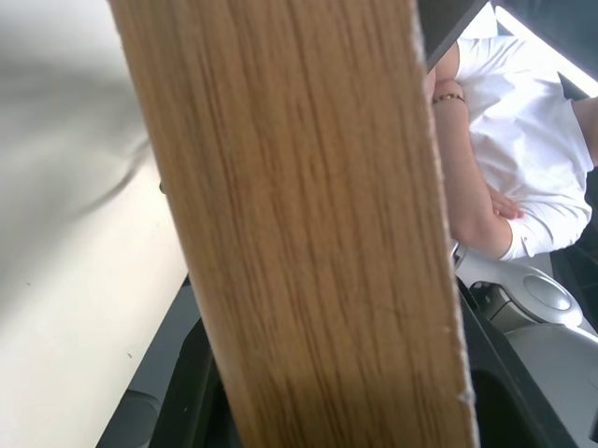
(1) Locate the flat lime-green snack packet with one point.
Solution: The camera can't see the flat lime-green snack packet from here.
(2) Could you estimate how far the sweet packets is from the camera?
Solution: The camera can't see the sweet packets from here.
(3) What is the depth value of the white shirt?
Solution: Approx. 80.9 cm
